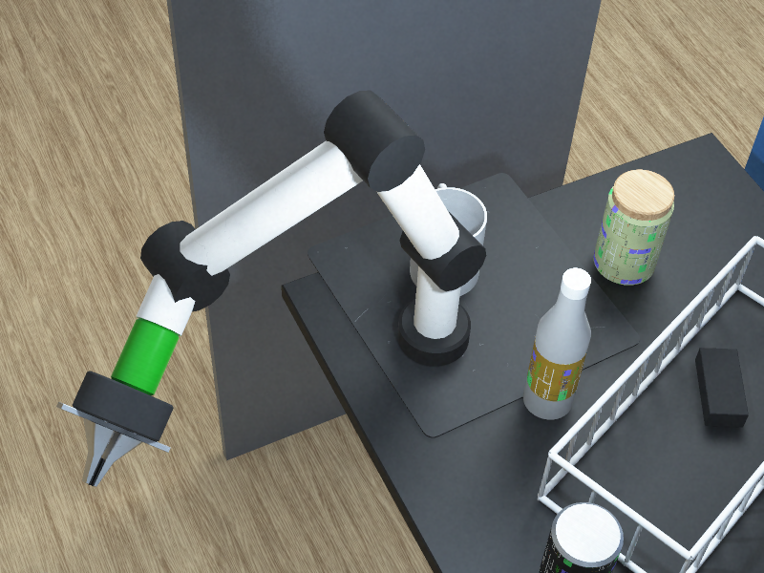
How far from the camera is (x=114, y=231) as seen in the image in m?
2.897

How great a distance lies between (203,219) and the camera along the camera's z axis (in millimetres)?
1986

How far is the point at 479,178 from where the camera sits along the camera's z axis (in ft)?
7.318

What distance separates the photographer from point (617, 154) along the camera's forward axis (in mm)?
3095

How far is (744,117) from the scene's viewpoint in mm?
3185

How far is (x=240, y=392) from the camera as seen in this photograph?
238.7 cm

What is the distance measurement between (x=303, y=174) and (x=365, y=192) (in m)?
0.853

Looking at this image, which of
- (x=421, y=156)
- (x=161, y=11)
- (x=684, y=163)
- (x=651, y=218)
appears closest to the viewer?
(x=421, y=156)

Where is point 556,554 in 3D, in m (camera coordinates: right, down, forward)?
(0.178, 0.274, 1.330)

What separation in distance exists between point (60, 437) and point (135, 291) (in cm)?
38.2

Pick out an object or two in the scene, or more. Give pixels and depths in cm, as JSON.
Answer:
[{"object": "can", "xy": [583, 541], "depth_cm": 132.5}, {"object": "box", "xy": [721, 387], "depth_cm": 154.7}]

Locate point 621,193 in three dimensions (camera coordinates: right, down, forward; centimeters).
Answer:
(29.1, -11.3, 158.0)

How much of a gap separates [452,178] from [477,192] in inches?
17.22

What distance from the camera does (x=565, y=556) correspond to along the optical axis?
51.83 inches

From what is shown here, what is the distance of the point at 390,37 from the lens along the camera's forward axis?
73.87 inches

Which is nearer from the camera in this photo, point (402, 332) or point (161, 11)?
point (402, 332)

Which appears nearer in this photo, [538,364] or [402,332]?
[538,364]

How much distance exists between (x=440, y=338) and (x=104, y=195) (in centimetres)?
158.7
